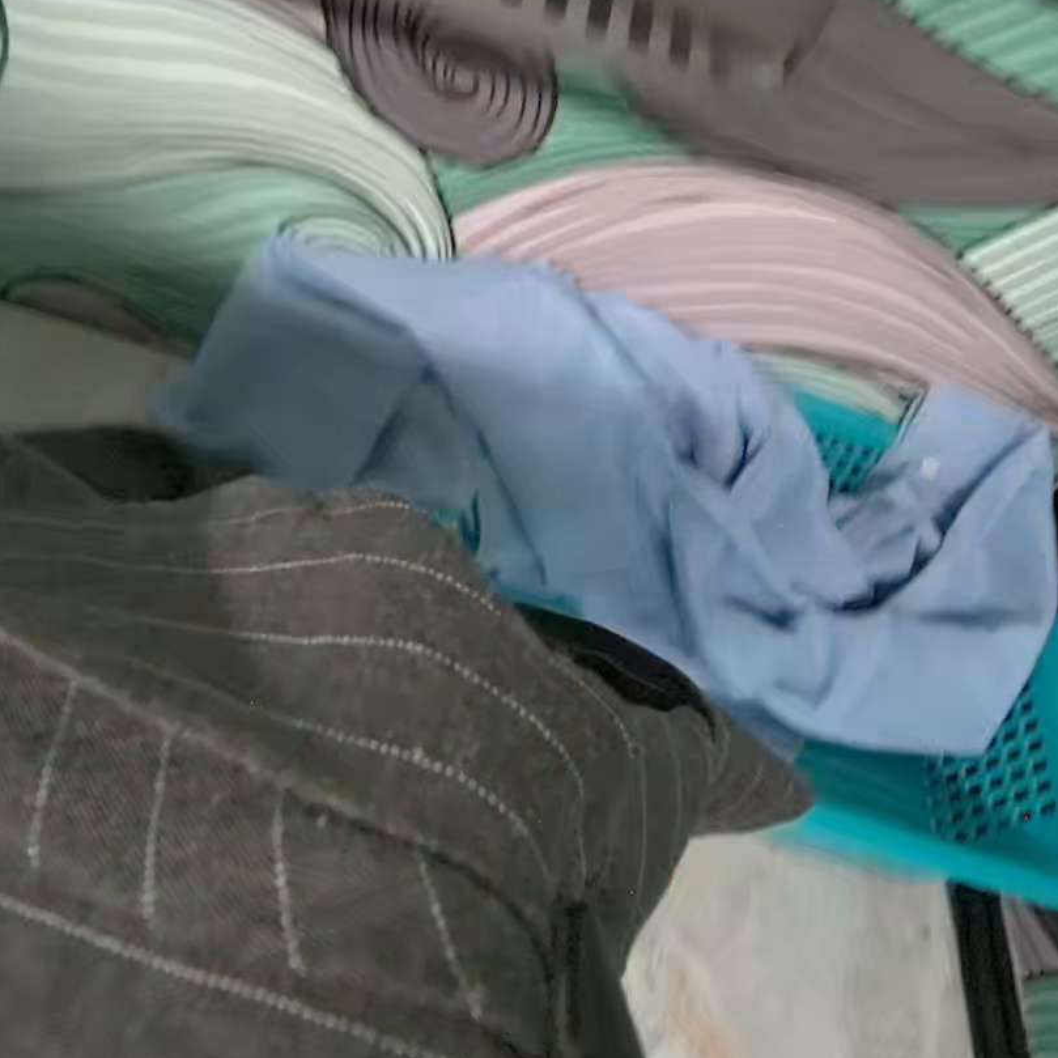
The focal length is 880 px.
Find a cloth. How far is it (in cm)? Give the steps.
Position in the image: (619, 464)
Opposite edges: (187, 372), (1052, 619)
Apparent span = √((1052 − 187)² + (619 − 372)²) = 900 px
Real span ≈ 50.7 cm
Distance from the camera = focal length × real span / apparent span = 880 × 50.7 / 900 = 49.6 cm
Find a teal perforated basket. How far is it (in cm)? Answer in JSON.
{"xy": [993, 819], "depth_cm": 47.0}
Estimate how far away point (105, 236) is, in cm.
55.8
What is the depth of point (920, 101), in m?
0.430
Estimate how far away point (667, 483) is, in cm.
50.0
